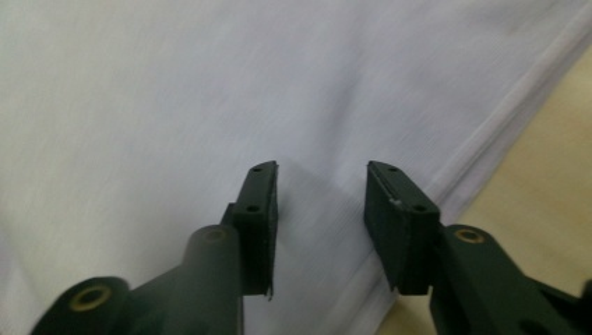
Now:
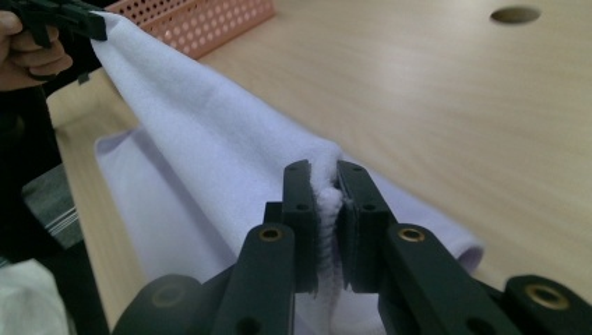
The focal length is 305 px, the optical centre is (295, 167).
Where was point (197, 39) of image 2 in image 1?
out of view
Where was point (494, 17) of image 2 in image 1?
out of view
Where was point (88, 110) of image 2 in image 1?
out of view
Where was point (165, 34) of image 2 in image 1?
out of view
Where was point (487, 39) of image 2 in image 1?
out of view
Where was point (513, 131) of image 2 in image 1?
out of view
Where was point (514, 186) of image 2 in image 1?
out of view
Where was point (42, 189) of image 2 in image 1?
out of view
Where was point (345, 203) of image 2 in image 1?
on the gripper
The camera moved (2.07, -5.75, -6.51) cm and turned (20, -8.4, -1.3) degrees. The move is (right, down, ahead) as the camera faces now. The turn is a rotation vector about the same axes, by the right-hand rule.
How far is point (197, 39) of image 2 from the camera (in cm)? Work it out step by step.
Same point in image 1: out of view, so can't triangulate
Depth by eye ≈ 48.8 cm
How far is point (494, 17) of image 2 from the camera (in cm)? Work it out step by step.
Same point in image 1: out of view, so can't triangulate
Depth by eye ≈ 37.0 cm
